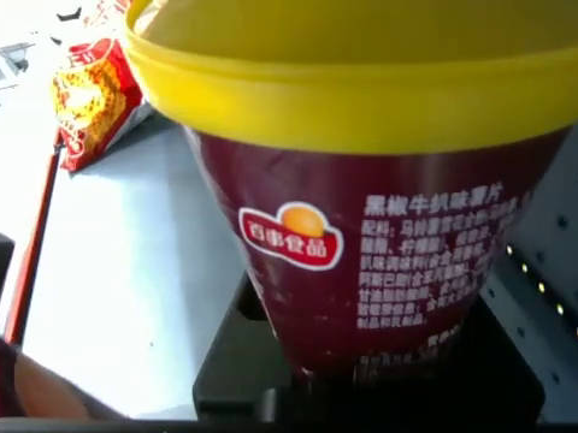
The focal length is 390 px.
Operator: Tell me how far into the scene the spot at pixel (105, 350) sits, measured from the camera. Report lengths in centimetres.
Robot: approx. 24.9 cm
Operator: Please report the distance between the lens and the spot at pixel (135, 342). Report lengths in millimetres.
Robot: approx. 250 mm
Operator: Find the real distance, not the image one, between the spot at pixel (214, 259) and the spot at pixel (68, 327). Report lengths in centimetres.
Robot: approx. 10.1 cm
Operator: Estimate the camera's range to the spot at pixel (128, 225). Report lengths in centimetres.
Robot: approx. 31.9 cm
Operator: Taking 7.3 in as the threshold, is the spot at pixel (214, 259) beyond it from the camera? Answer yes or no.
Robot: yes
